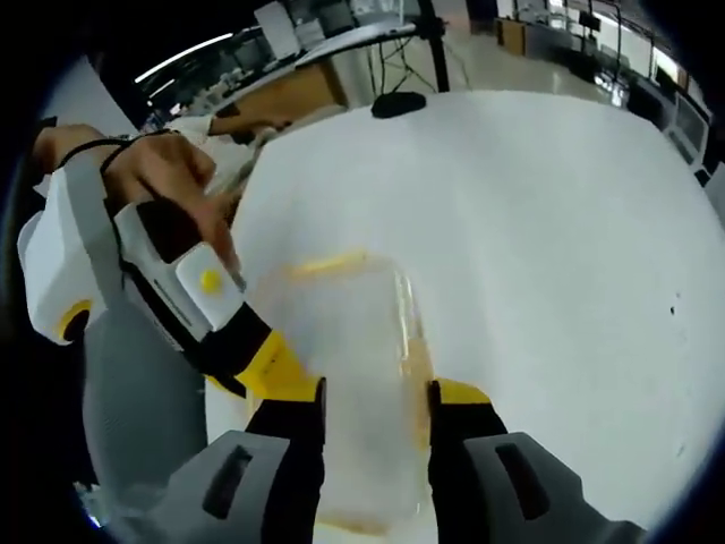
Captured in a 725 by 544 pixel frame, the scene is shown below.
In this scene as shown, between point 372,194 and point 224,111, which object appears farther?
point 224,111

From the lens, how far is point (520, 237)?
0.659 feet

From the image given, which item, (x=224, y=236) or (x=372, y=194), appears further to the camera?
(x=372, y=194)

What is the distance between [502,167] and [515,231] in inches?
3.92

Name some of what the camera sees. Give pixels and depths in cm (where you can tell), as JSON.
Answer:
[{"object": "chair", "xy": [125, 397]}, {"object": "container", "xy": [344, 340], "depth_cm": 20.6}]

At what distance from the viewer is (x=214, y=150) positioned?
67.7cm

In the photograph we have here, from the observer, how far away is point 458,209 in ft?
0.76

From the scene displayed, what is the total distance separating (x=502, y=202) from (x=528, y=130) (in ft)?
0.60

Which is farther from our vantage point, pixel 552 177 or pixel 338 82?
pixel 338 82

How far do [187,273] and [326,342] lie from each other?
16.0 cm

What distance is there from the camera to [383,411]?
6.74 inches

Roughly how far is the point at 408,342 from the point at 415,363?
18 millimetres

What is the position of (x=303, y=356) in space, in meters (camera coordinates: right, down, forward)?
(-0.065, 0.075, 0.209)

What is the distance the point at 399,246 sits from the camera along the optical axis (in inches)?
9.12

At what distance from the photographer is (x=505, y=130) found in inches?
10.71

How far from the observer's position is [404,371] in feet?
0.59

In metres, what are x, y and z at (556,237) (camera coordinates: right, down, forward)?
(0.186, -0.039, 0.189)

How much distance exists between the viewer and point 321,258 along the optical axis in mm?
251
